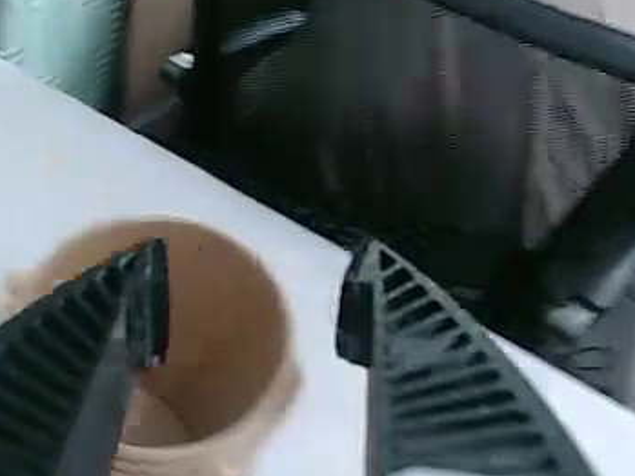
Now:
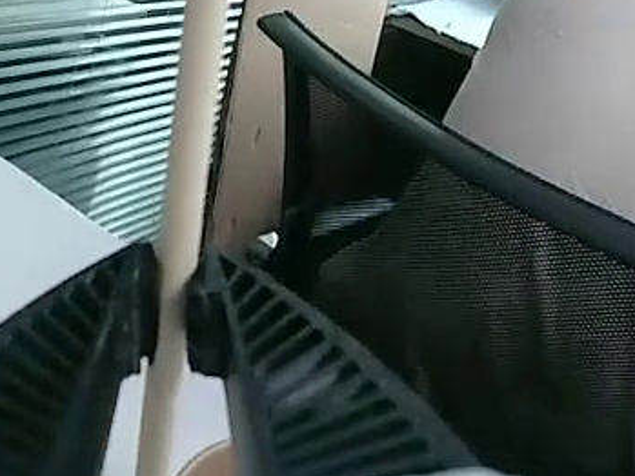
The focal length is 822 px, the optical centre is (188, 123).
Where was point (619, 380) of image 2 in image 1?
[513, 153]
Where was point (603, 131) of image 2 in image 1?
out of view
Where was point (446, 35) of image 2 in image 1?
out of view
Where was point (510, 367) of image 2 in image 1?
[419, 158]
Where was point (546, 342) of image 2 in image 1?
[452, 130]
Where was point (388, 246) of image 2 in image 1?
[299, 54]
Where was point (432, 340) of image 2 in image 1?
[345, 141]
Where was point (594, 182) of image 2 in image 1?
out of view
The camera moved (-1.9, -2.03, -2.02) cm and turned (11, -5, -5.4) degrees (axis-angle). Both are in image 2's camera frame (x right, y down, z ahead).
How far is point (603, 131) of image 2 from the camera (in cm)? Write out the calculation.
Same point in image 1: out of view, so can't triangulate
Depth by eye ≈ 76.2 cm
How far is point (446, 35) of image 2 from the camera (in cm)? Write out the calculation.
Same point in image 1: out of view, so can't triangulate
Depth by eye ≈ 164.9 cm
